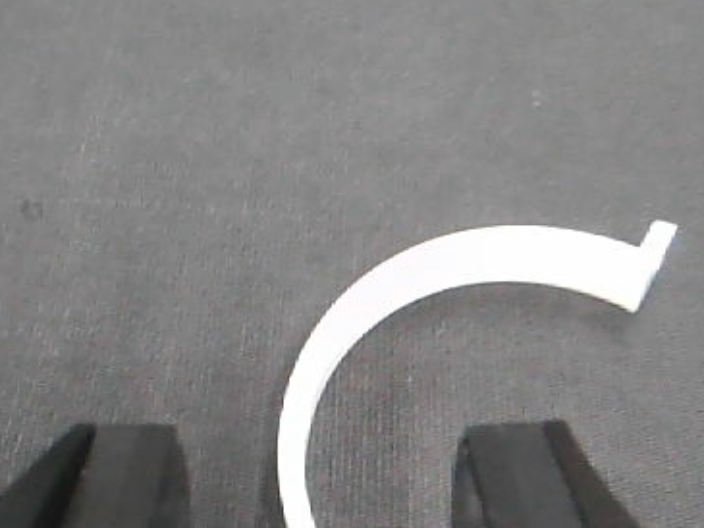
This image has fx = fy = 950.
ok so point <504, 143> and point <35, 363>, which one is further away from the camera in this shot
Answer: Point <504, 143>.
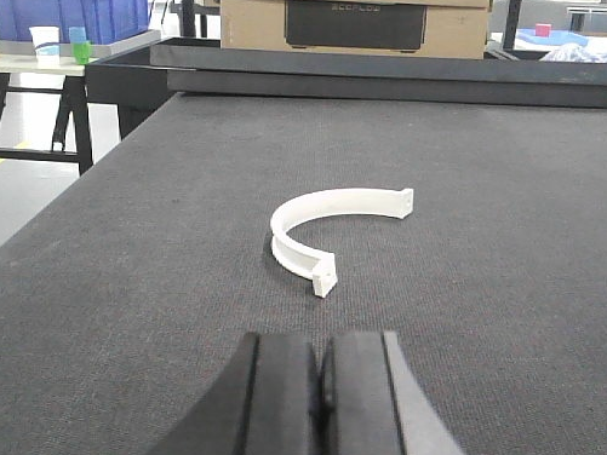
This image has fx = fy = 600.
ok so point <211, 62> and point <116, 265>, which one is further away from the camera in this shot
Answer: Point <211, 62>.
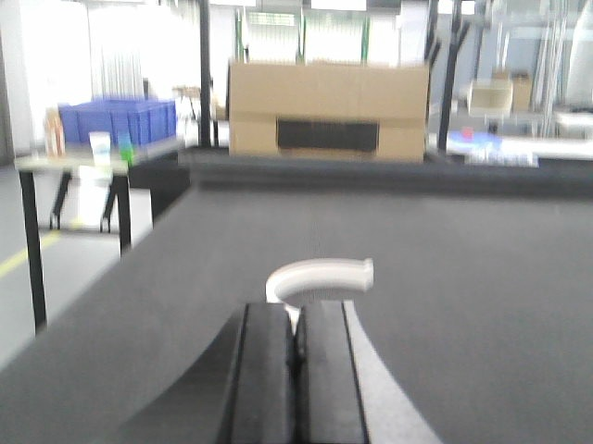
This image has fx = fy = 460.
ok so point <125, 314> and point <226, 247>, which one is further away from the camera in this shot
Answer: Point <226, 247>.
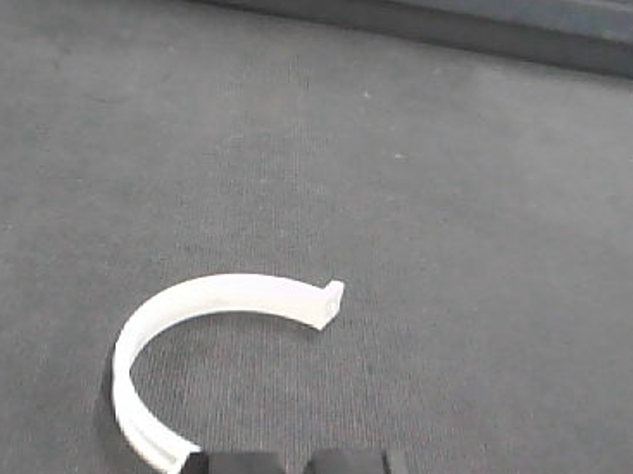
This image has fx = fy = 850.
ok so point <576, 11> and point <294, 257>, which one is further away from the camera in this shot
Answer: Point <576, 11>.
